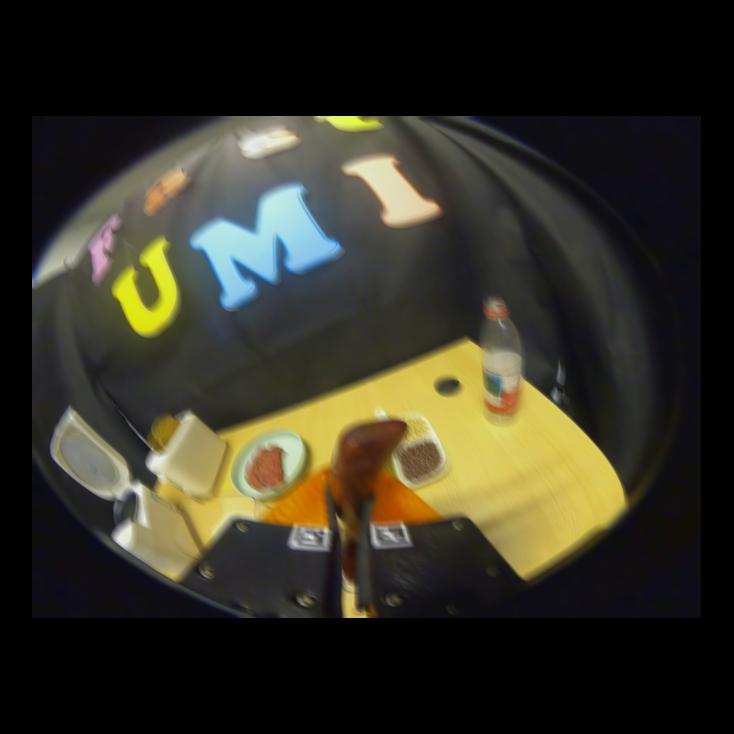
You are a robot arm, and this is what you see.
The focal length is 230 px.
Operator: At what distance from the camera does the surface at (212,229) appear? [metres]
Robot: 0.368 meters
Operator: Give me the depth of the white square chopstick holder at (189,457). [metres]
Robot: 0.350 meters
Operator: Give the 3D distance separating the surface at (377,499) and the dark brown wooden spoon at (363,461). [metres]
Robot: 0.036 meters
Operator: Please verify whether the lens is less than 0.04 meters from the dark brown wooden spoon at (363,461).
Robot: nope
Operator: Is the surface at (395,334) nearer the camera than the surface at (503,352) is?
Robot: nope
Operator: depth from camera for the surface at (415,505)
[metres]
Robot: 0.090 meters
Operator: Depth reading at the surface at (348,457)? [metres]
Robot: 0.083 meters
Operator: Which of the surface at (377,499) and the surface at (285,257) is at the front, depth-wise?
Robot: the surface at (377,499)
